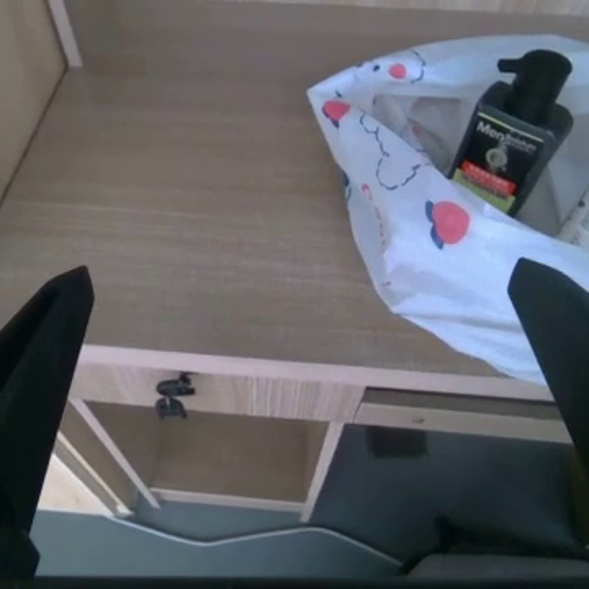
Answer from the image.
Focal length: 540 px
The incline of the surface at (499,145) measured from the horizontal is 89°.
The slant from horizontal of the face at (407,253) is 71°.
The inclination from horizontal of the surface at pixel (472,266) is 63°.
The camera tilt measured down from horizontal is 55°.
